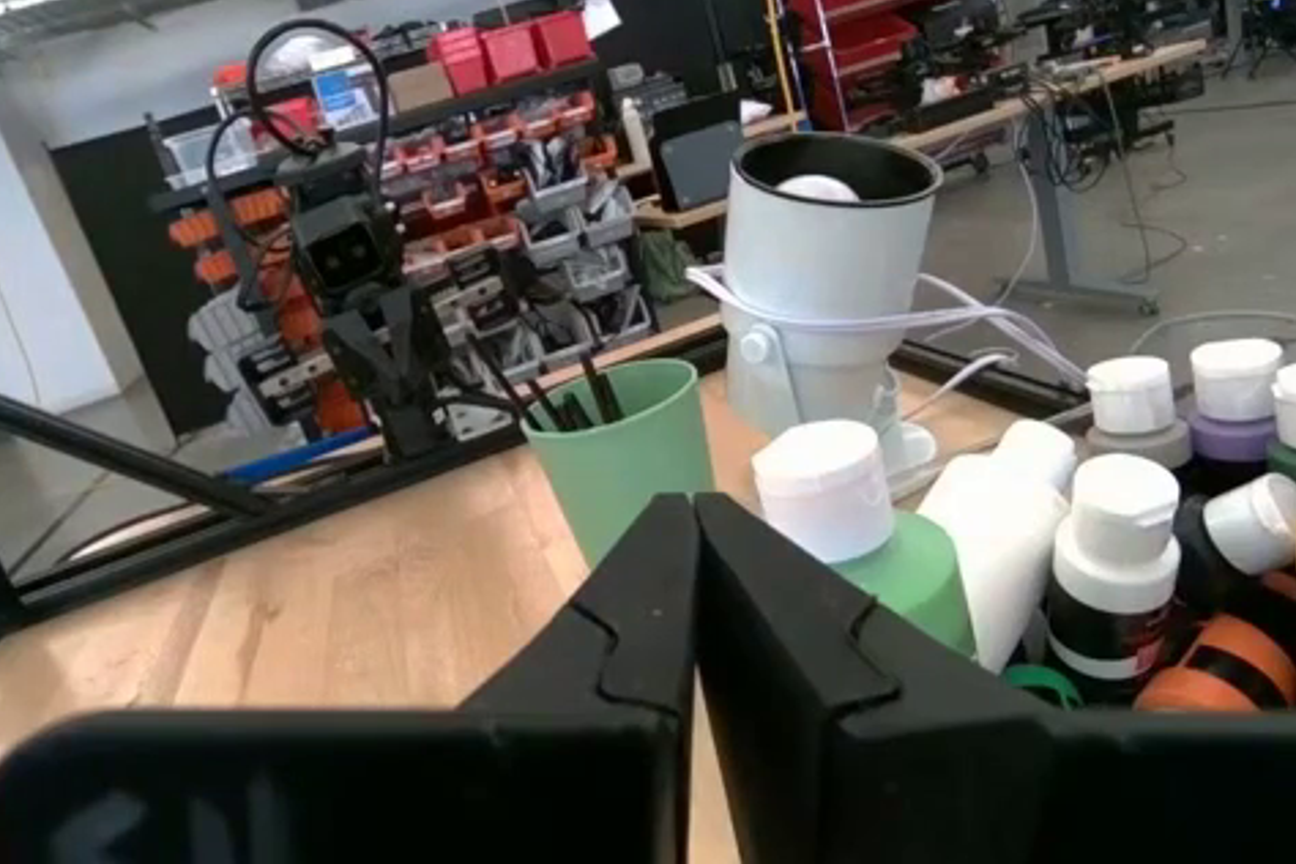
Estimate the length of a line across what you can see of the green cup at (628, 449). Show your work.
Real size ≈ 7.8 cm
Opposite edges: (555, 496), (697, 405)
Apparent size = √((697 − 555)² + (496 − 405)²) = 169 px
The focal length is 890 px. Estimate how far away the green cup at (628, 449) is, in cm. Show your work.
Distance = focal length × real size / apparent size = 890 × 7.8 / 169 = 41.1 cm
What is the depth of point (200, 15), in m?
4.62
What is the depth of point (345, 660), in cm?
50.8
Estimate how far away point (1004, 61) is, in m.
3.12
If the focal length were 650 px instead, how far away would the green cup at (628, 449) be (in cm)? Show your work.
Distance = focal length × real size / apparent size = 650 × 7.8 / 169 = 30.0 cm
